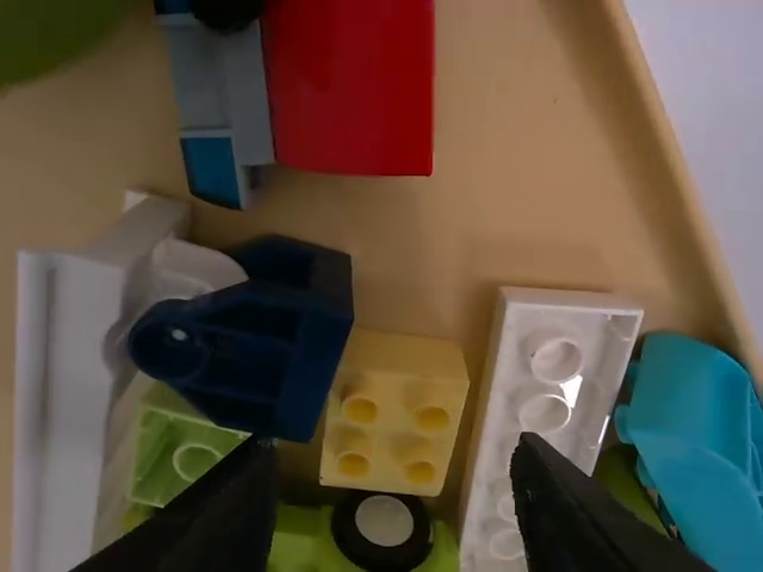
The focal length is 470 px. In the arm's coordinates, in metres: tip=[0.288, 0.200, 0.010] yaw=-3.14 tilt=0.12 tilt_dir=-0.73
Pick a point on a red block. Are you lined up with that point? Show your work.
Red block: at (352, 89)
Going straight down, the gripper lands at: (400, 408)
Error right in the image ~ -0.007 m
Error up in the image ~ 0.070 m
Image right, in the arm's axes = (cos(yaw), sin(yaw)) = (cos(-3.14), sin(-3.14)) = (-1.000, -0.002)
Image up, in the arm's axes = (-sin(yaw), cos(yaw)) = (0.002, -1.000)
Move = error right * image right + error up * image up = -0.007 * (-1.000, -0.002) + 0.070 * (0.002, -1.000) = (0.007, -0.070) m
Goal = tip + move = (0.288, 0.200) + (0.007, -0.070) = (0.295, 0.130) m
Distance to move = sqrt(0.007**2 + (-0.070)**2) = 0.070 m
Lined up (within 0.02 m)? 0.070 >= 0.02, so no
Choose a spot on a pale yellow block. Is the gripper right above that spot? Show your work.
Pale yellow block: at (394, 411)
Going straight down, the gripper lands at: (400, 408)
Error right in the image ~ -0.001 m
Error up in the image ~ -0.001 m
Image right, in the arm's axes = (cos(yaw), sin(yaw)) = (cos(-3.14), sin(-3.14)) = (-1.000, -0.002)
Image up, in the arm's axes = (-sin(yaw), cos(yaw)) = (0.002, -1.000)
Move = error right * image right + error up * image up = -0.001 * (-1.000, -0.002) + (-0.001) * (0.002, -1.000) = (0.001, 0.001) m
Goal = tip + move = (0.288, 0.200) + (0.001, 0.001) = (0.289, 0.201) m
Distance to move = sqrt(0.001**2 + 0.001**2) = 0.001 m
Lined up (within 0.02 m)? 0.001 < 0.02, so yes
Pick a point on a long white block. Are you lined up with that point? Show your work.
Long white block: at (543, 411)
Going straight down, the gripper lands at: (400, 408)
Error right in the image ~ 0.038 m
Error up in the image ~ -0.008 m
Image right, in the arm's axes = (cos(yaw), sin(yaw)) = (cos(-3.14), sin(-3.14)) = (-1.000, -0.002)
Image up, in the arm's axes = (-sin(yaw), cos(yaw)) = (0.002, -1.000)
Move = error right * image right + error up * image up = 0.038 * (-1.000, -0.002) + (-0.008) * (0.002, -1.000) = (-0.038, 0.008) m
Goal = tip + move = (0.288, 0.200) + (-0.038, 0.008) = (0.250, 0.208) m
Distance to move = sqrt((-0.038)**2 + 0.008**2) = 0.039 m
Lined up (within 0.02 m)? 0.039 >= 0.02, so no
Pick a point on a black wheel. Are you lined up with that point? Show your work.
Black wheel: at (382, 529)
Going straight down, the gripper lands at: (400, 408)
Error right in the image ~ -0.005 m
Error up in the image ~ -0.044 m
Image right, in the arm's axes = (cos(yaw), sin(yaw)) = (cos(-3.14), sin(-3.14)) = (-1.000, -0.002)
Image up, in the arm's axes = (-sin(yaw), cos(yaw)) = (0.002, -1.000)
Move = error right * image right + error up * image up = -0.005 * (-1.000, -0.002) + (-0.044) * (0.002, -1.000) = (0.005, 0.044) m
Goal = tip + move = (0.288, 0.200) + (0.005, 0.044) = (0.293, 0.244) m
Distance to move = sqrt(0.005**2 + 0.044**2) = 0.044 m
Lined up (within 0.02 m)? 0.044 >= 0.02, so no
